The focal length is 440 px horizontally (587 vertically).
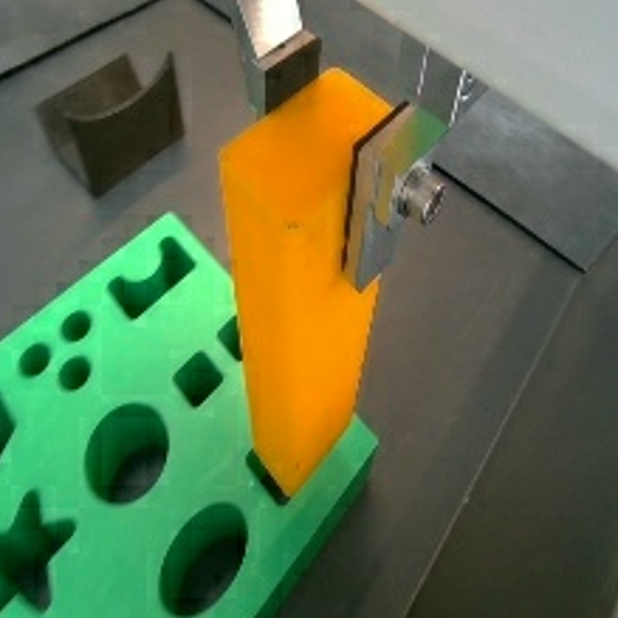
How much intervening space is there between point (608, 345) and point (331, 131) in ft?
0.813

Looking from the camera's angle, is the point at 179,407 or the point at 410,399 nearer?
the point at 179,407

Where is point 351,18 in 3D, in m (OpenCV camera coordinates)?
(0.060, -0.312, 0.630)

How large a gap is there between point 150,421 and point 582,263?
1.342ft

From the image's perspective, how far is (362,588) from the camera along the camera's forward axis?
0.291 meters

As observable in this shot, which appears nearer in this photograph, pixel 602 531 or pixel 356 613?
pixel 602 531

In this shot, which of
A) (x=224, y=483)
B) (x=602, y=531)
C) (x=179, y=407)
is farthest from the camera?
(x=179, y=407)

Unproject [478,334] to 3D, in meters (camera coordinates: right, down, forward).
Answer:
(0.149, 0.017, 0.392)

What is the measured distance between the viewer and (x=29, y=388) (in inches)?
11.53

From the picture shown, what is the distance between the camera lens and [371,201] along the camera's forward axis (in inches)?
4.56

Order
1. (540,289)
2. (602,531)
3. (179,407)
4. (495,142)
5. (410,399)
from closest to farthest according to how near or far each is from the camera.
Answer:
(602,531) < (179,407) < (410,399) < (540,289) < (495,142)

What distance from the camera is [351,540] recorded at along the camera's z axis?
0.305m

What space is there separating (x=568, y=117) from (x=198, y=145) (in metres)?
0.477

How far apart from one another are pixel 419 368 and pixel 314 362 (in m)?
0.229

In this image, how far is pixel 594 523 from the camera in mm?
195

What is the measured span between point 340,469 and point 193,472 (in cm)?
9.1

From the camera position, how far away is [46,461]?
10.61 inches

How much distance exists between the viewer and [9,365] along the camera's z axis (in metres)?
0.300

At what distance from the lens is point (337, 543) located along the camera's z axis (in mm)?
303

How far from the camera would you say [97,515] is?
0.840ft

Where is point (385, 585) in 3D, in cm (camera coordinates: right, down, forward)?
(5.0, 13.7, 29.2)

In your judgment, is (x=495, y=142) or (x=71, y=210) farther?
(x=495, y=142)

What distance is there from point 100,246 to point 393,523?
32.6 cm
